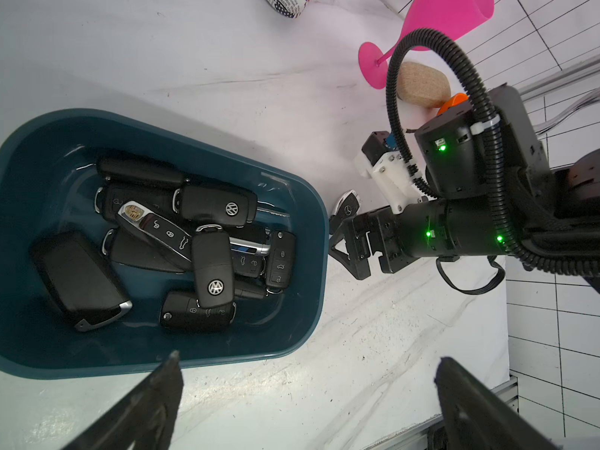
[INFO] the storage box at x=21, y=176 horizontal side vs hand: Left
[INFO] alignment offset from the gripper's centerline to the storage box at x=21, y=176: 17.6 cm to the left / 4.3 cm up
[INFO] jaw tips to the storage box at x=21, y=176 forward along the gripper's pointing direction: 9.1 cm
